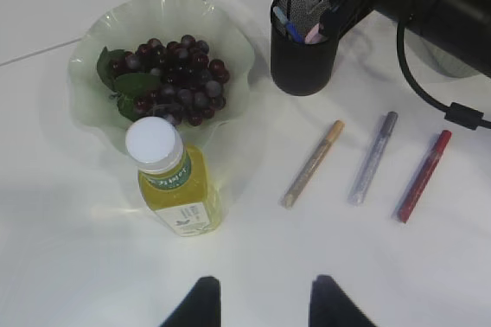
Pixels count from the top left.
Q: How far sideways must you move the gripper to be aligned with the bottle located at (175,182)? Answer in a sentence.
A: My estimate is 7.1 cm to the left.
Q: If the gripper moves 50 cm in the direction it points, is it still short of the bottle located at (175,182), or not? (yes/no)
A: no
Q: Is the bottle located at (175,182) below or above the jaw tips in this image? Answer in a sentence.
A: In the image, the bottle located at (175,182) is above the jaw tips.
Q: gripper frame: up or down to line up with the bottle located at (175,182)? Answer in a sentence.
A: Shift down.
